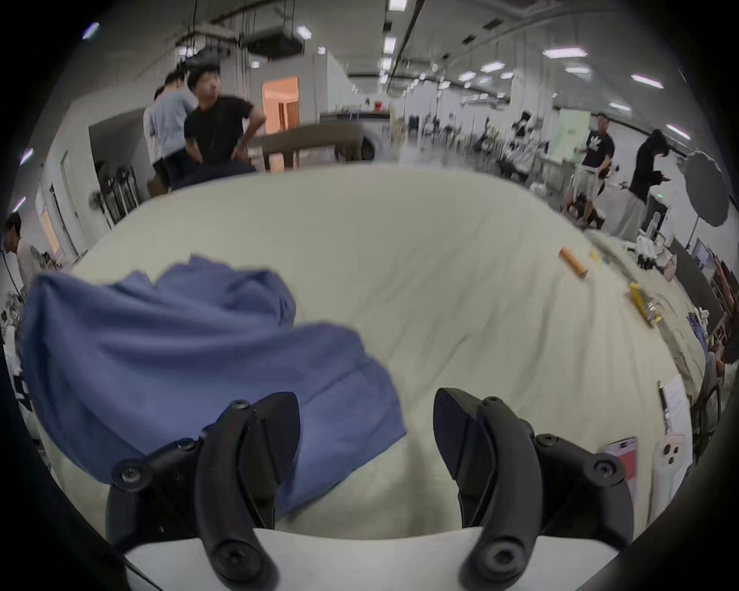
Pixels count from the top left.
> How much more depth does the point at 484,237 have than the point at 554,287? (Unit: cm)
8.6 cm
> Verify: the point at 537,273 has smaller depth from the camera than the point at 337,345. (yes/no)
No
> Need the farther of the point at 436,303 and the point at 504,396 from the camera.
The point at 436,303
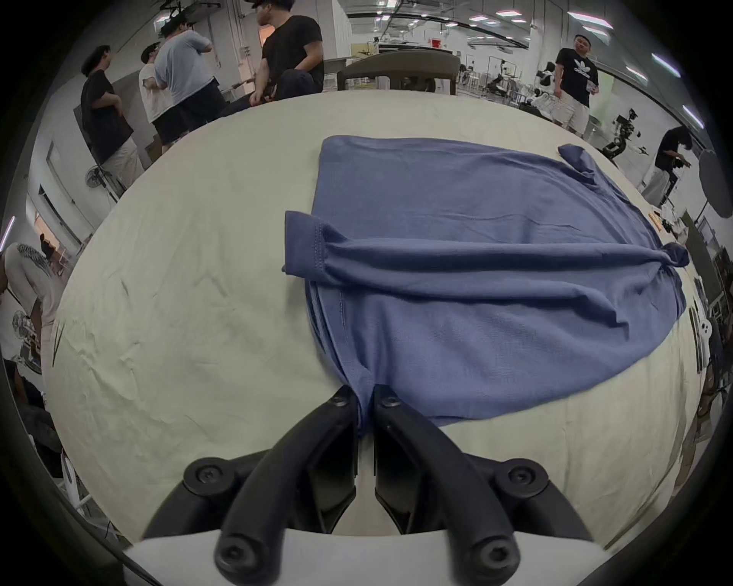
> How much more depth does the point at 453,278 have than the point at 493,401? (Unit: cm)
3.5 cm
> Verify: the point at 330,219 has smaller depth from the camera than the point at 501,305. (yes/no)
No
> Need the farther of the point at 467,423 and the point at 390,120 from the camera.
The point at 390,120
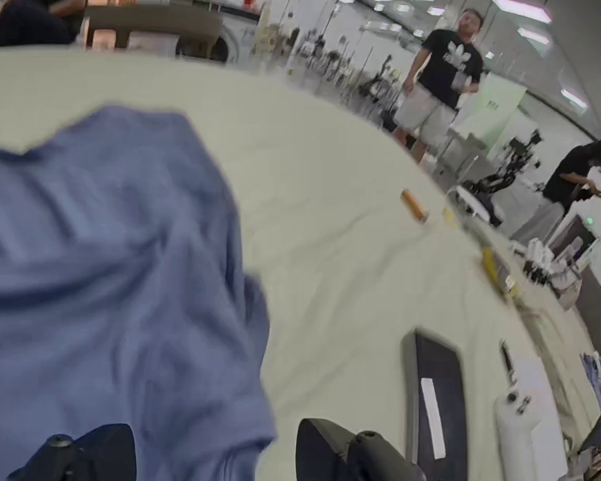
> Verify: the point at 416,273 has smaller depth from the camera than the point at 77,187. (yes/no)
No
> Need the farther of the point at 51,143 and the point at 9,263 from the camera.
The point at 51,143
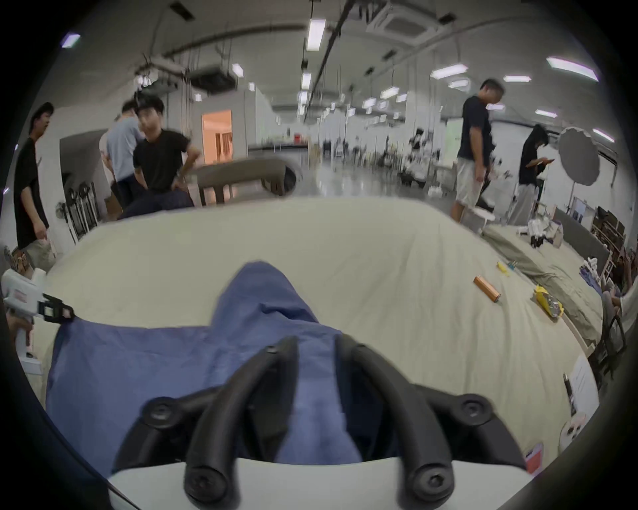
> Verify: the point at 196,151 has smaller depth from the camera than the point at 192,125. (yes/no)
Yes
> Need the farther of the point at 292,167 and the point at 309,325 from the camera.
The point at 292,167
